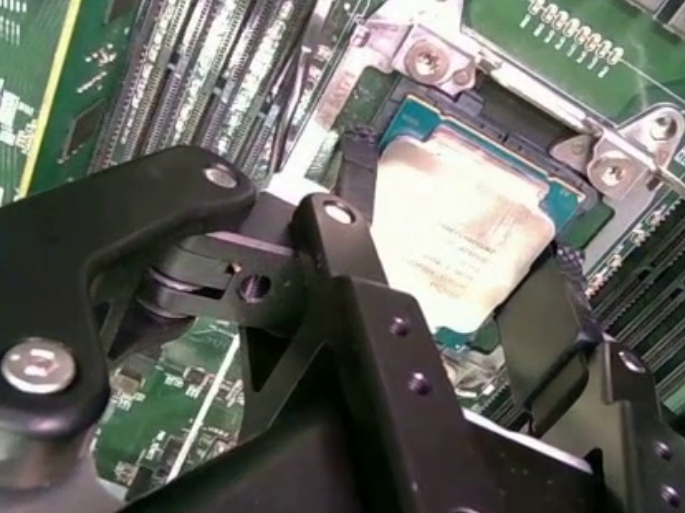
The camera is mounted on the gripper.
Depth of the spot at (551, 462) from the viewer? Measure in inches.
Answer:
3.4
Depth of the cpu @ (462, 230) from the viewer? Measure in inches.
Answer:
5.6
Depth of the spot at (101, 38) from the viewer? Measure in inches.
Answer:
4.8
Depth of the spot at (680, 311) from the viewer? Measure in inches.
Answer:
6.2
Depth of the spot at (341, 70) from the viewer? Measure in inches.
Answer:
5.4
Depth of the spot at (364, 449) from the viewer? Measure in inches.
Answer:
2.8
